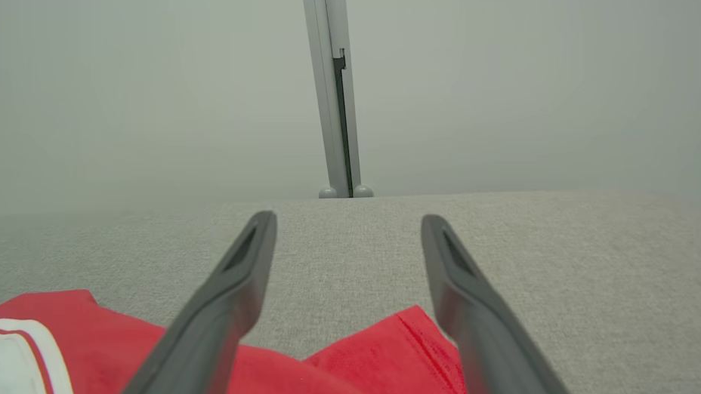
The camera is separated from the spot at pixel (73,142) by 30.2 inches.
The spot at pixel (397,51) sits 23.7 inches from the camera.
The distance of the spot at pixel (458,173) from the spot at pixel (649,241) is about 15.4 inches.
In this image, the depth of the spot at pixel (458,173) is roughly 27.0 inches.
